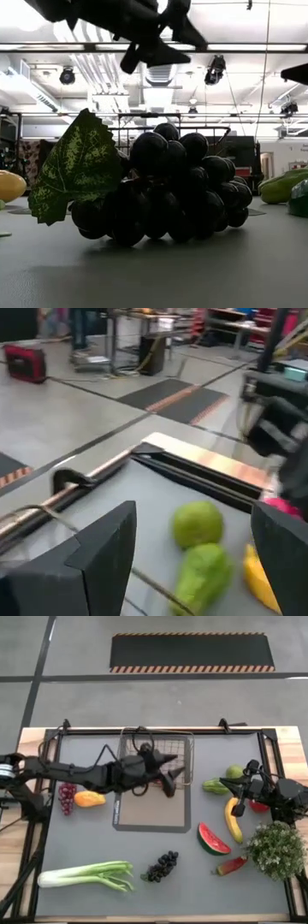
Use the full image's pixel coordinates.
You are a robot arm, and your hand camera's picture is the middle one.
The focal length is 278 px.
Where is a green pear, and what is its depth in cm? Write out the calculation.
Position in the image: (198, 525)
Endpoints: (172, 529), (223, 518)
Apparent span = √((223 − 172)² + (529 − 518)²) = 52 px
True span ≈ 7.6 cm
Distance = focal length × true span / apparent span = 278 × 7.6 / 52 = 40.6 cm
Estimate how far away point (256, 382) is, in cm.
91.5
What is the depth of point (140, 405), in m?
3.107
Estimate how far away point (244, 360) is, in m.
5.470
